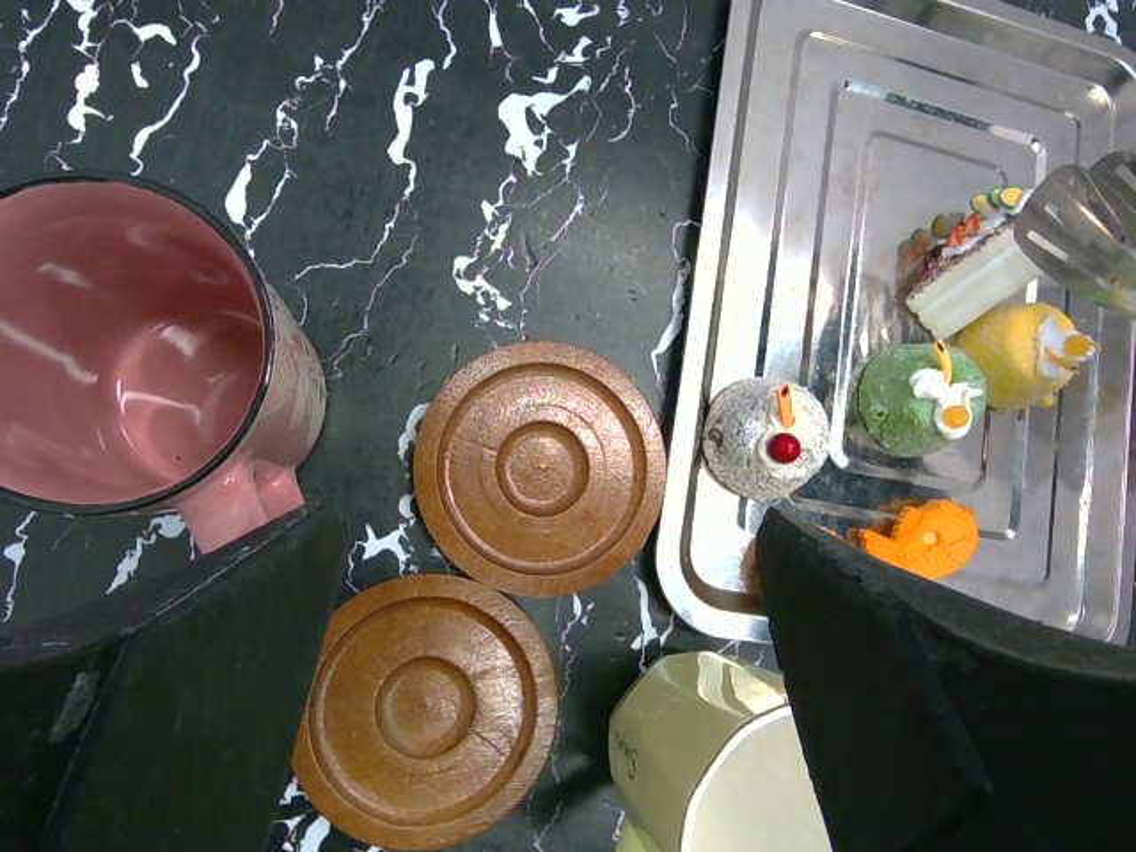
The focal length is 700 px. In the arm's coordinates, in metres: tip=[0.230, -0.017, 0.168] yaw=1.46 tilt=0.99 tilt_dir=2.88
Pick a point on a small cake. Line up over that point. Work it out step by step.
Small cake: pixel (767, 426)
Spot straight below the gripper: (476, 511)
Gap right in the image ≈ 0.119 m
Gap up in the image ≈ 0.036 m
Image right, in the arm's axes = (cos(yaw), sin(yaw)) = (cos(1.46), sin(1.46)) = (0.111, 0.994)
Image up, in the arm's axes = (-sin(yaw), cos(yaw)) = (-0.994, 0.111)
Move = gap right · image right + gap up · image up = 0.119 · (0.111, 0.994) + 0.036 · (-0.994, 0.111) = (-0.023, 0.122) m
Goal = tip + move = (0.230, -0.017) + (-0.023, 0.122) = (0.207, 0.105) m
Distance to move = √((-0.023)² + 0.122²) = 0.124 m
Lined up to begin with (within 0.02 m)? 0.124 ≥ 0.02, so no
